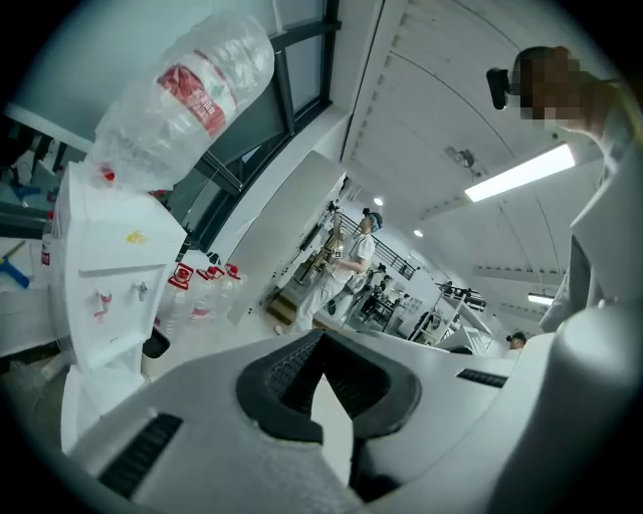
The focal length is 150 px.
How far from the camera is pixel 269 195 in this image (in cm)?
134.6

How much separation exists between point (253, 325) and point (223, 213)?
3.926ft

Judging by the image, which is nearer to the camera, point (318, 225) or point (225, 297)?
point (225, 297)

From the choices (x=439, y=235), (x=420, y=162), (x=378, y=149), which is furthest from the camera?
(x=439, y=235)

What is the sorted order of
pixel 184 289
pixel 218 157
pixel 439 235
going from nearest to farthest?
pixel 184 289
pixel 218 157
pixel 439 235

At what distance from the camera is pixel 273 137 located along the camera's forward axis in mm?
1253

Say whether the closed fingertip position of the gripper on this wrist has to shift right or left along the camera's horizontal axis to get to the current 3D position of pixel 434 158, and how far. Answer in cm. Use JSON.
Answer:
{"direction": "right", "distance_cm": 149.8}

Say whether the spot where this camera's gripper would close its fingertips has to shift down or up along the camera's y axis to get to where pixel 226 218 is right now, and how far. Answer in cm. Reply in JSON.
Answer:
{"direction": "up", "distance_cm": 40.5}

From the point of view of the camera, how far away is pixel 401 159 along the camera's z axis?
6.335 feet

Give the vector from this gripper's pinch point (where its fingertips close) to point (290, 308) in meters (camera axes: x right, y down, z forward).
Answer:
(-0.449, 0.765, 2.096)

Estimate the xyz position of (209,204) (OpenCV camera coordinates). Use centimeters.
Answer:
(-110.9, -51.0, 128.8)

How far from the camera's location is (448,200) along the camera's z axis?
6.347ft

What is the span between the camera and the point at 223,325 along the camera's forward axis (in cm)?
116.4

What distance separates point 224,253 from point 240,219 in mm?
363

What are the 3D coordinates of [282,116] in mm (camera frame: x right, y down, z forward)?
(-338, -1262, 1080)

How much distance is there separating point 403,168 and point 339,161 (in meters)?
1.134

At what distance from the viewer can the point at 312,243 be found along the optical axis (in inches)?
83.71

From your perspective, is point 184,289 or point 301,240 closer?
point 184,289

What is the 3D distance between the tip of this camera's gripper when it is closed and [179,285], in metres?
0.878

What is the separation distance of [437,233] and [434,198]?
94.9 centimetres

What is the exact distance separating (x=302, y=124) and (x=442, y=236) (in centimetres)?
323.9

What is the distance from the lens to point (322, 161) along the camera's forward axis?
1369 millimetres

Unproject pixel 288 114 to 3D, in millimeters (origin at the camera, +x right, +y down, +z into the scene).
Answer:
(-278, -1258, 1059)

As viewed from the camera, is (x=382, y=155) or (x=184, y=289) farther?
(x=382, y=155)

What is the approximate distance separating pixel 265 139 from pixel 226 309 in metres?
1.636

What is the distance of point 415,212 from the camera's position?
9.344 feet

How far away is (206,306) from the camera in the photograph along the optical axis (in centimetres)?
88.1
